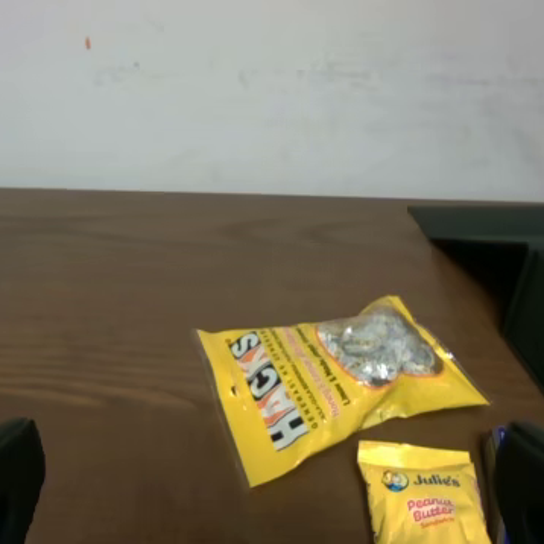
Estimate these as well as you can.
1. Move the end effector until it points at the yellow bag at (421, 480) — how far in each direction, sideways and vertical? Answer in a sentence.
I'd say 8.1 cm right and 13.7 cm down.
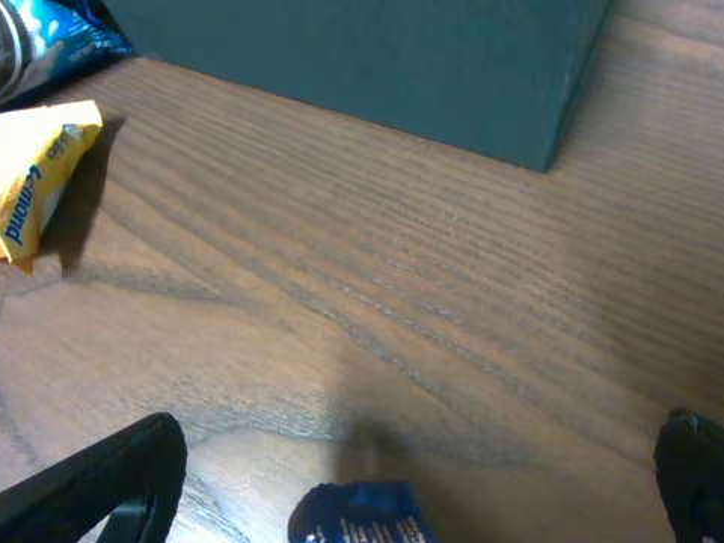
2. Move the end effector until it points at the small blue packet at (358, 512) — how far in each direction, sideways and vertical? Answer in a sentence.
I'd say 1.4 cm left and 3.1 cm down.
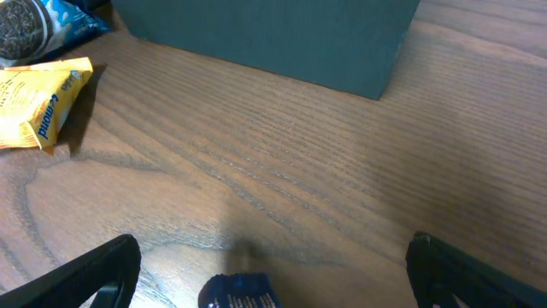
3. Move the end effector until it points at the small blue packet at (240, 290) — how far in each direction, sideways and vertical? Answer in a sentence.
I'd say 1.3 cm left and 3.2 cm down.
